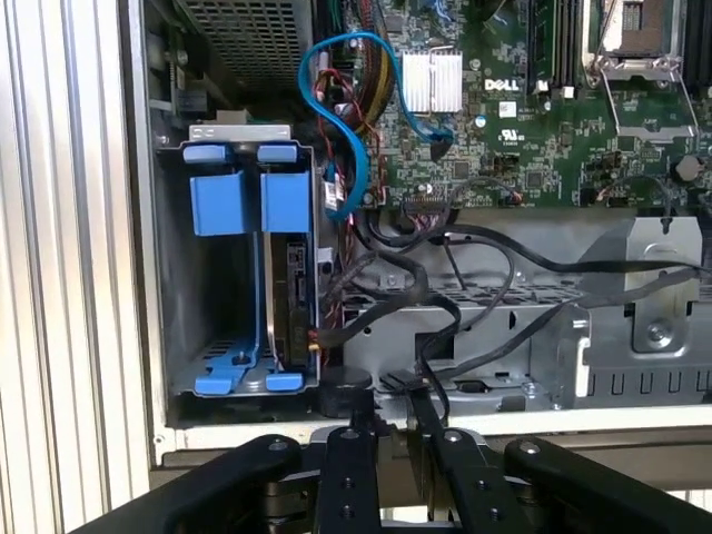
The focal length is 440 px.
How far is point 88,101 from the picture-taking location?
1.069 feet

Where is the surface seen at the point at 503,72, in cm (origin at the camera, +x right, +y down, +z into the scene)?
(11.1, -15.0, 32.8)

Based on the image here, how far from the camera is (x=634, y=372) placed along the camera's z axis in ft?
0.899

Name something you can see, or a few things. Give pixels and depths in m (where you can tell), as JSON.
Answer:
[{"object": "disk", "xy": [297, 292], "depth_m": 0.205}, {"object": "motherboard", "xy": [534, 124], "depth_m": 0.334}, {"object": "blue cable", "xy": [352, 137]}]

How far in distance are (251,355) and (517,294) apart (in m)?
0.187

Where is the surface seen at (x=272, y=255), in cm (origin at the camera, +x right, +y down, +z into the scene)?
(-3.8, -0.8, 20.2)

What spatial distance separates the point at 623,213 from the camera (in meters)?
0.358

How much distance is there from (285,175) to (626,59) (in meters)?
0.299

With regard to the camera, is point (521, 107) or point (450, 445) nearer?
point (450, 445)

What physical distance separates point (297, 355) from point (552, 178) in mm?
251

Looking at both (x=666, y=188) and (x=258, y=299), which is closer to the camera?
(x=258, y=299)

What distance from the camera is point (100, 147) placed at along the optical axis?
1.081 ft

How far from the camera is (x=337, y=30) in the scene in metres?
0.295

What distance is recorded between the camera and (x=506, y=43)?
32.6 centimetres

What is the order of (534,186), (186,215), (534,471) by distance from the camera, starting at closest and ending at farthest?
(534,471), (186,215), (534,186)

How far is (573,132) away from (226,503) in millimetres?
351

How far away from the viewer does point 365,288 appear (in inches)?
12.96

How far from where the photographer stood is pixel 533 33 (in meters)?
0.320
